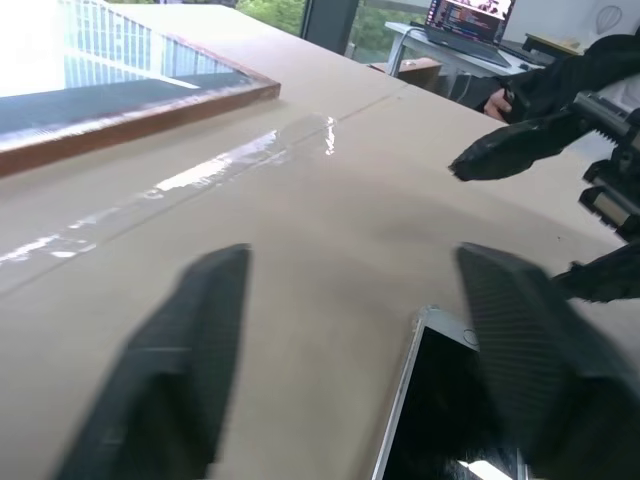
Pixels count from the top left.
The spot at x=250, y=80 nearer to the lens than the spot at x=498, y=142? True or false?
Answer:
False.
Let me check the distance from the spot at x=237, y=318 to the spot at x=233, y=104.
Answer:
About 301 millimetres.
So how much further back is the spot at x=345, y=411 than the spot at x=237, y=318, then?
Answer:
About 57 millimetres.
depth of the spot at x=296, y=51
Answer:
About 600 millimetres.
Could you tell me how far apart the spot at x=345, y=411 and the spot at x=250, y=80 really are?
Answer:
About 339 millimetres.
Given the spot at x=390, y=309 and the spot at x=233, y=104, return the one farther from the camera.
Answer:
The spot at x=233, y=104.
